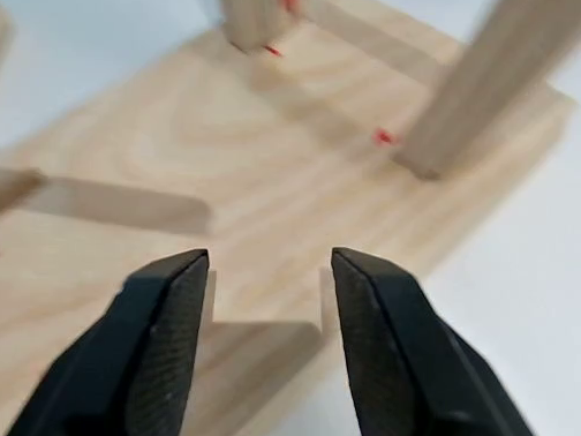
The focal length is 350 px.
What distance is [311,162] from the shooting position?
14.9 centimetres

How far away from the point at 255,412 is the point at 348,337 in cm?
4.0

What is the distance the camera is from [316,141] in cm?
15.6

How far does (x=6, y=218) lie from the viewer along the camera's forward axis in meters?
0.135

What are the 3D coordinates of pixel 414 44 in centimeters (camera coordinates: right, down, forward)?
(6.2, -8.7, 18.6)

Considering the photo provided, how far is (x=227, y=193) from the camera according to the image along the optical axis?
5.53 inches

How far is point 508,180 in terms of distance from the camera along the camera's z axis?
145mm

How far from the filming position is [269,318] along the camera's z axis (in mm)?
114

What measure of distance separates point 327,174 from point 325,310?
0.187 feet

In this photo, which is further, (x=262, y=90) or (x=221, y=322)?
(x=262, y=90)

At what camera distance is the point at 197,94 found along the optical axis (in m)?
0.173

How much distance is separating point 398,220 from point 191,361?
0.293 feet

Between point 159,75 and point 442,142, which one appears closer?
point 442,142

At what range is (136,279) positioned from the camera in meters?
0.071

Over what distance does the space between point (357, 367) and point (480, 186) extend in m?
0.100

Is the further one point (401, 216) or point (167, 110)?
point (167, 110)

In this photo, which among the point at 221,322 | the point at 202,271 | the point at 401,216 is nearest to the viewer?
the point at 202,271

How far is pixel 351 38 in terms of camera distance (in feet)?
0.632

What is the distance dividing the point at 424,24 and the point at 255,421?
203 millimetres

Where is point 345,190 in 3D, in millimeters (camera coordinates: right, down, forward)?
(22, -11, 141)

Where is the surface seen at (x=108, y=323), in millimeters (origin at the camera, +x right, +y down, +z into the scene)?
(-33, 19, 61)

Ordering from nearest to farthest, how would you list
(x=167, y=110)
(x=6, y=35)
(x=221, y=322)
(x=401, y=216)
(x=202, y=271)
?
(x=202, y=271)
(x=221, y=322)
(x=401, y=216)
(x=167, y=110)
(x=6, y=35)
